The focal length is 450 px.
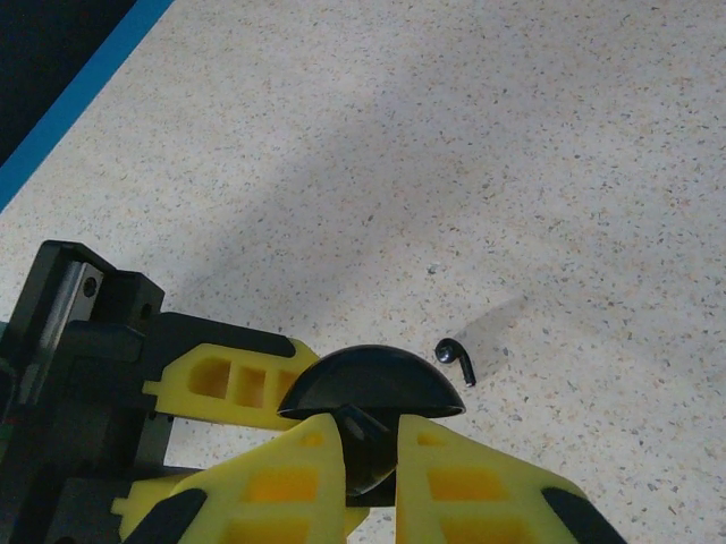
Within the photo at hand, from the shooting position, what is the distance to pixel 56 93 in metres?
0.55

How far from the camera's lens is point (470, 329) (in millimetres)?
280

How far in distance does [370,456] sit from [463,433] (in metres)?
0.19

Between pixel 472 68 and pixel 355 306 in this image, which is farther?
pixel 472 68

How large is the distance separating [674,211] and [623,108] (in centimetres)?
8.4

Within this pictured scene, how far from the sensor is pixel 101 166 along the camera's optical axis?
45.7 centimetres

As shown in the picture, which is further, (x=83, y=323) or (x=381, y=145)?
(x=381, y=145)

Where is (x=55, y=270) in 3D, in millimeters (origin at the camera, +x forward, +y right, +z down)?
(121, -85, -2)

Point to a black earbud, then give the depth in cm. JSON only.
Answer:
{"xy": [446, 351], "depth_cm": 26.9}

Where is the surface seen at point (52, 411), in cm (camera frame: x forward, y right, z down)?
(10.8, -7.7, 3.3)

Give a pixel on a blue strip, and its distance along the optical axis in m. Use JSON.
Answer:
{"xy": [79, 95], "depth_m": 0.536}

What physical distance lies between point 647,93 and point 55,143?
597mm

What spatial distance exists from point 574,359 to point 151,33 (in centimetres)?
56.9

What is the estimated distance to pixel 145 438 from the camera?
145mm

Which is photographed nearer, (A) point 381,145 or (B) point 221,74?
(A) point 381,145

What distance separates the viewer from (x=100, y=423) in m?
0.12

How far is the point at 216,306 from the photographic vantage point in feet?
1.14

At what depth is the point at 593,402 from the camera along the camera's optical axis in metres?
0.24

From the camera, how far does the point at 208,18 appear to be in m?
0.50
